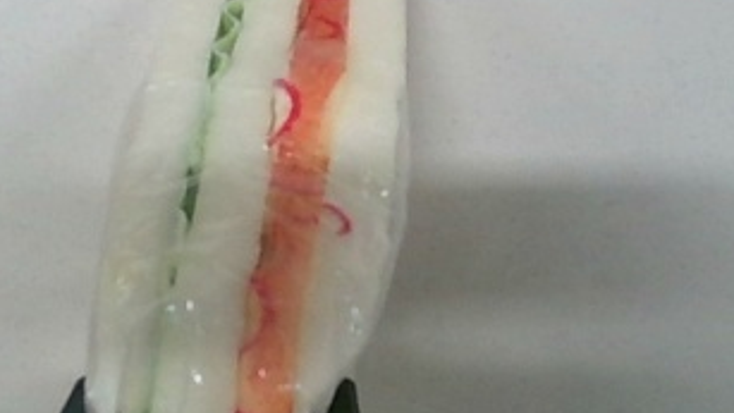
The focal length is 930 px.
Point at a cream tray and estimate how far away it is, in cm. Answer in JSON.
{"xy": [713, 22], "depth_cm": 22.6}
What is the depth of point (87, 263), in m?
0.232
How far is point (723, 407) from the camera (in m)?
0.236
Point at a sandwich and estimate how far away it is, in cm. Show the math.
Pixel: (259, 189)
Edges: (100, 281), (377, 320)
Size in the image = √((377 - 100)² + (320 - 281)²) = 280 px
Actual size ≈ 4.5 cm
Distance = focal length × actual size / size in the image = 930 × 4.5 / 280 = 14.9 cm
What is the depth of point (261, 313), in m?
0.143
